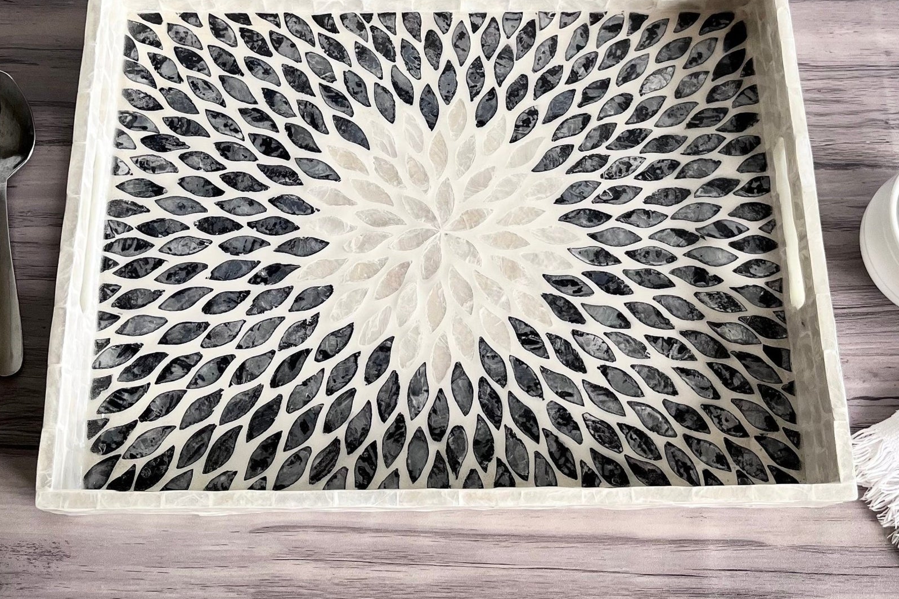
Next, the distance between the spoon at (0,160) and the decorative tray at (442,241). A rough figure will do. approx. 0.25 m
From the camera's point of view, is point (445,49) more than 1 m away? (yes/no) no
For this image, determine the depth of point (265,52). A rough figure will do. approx. 0.77 m
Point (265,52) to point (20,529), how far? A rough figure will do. approx. 0.29 m
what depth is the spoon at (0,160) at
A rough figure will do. approx. 0.76 m
